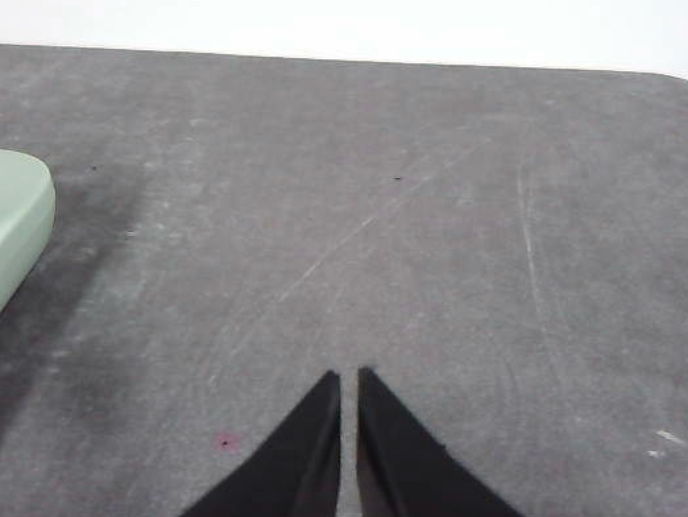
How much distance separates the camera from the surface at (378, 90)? 60.6 centimetres
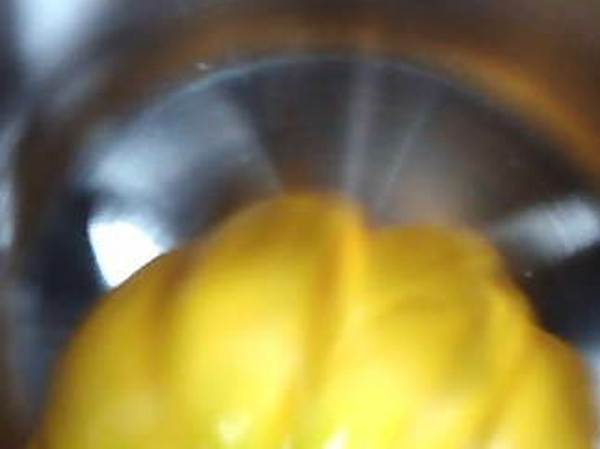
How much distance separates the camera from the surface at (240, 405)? 9.3 centimetres
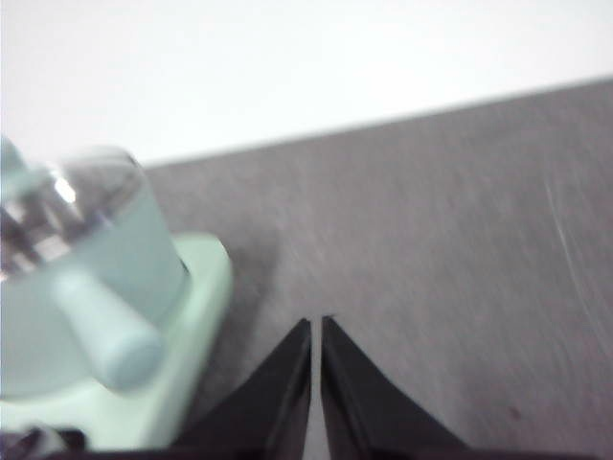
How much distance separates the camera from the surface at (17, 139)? 79.6 centimetres
